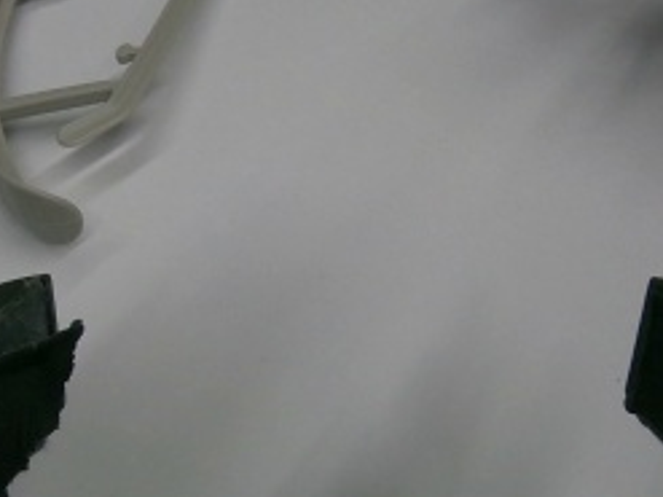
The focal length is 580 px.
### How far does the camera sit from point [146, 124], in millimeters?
240 millimeters

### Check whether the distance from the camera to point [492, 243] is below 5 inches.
no

